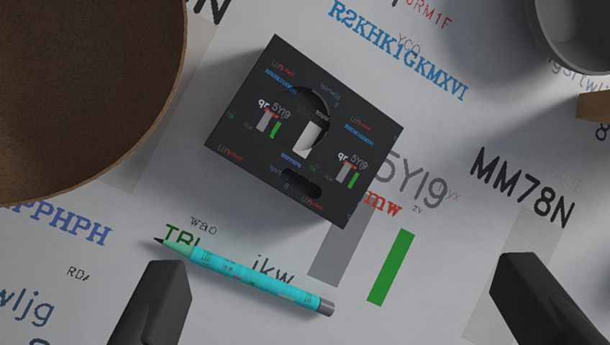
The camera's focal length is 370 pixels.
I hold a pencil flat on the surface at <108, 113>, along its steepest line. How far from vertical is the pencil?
47°

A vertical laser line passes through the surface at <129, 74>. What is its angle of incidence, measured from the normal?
42°

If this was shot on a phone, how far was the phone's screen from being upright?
75°

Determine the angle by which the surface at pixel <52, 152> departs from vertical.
43°

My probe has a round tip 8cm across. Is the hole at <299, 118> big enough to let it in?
No

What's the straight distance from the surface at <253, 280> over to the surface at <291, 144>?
9cm

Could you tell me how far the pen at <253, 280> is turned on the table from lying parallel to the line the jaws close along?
28°

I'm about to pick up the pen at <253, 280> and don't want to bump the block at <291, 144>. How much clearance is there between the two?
5cm

